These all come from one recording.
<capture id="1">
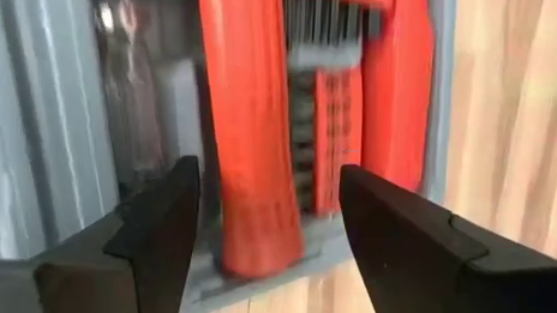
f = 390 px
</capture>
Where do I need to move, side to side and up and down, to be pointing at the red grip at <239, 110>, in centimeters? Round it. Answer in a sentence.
The offset is 1 centimeter left and 2 centimeters up.
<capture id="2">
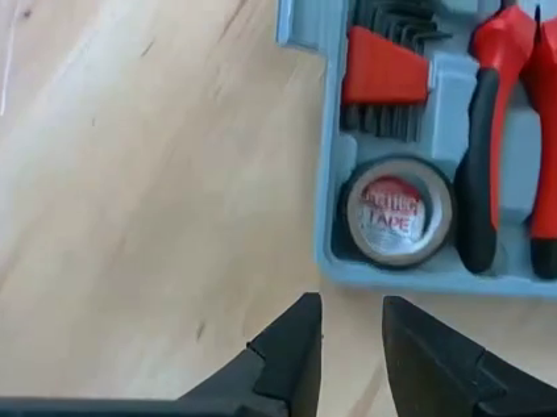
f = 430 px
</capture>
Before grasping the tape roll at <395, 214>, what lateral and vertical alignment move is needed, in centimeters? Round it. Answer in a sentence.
Shift 2 centimeters right and 1 centimeter up.
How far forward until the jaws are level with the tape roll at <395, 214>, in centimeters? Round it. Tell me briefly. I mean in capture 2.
7 centimeters along the approach axis.
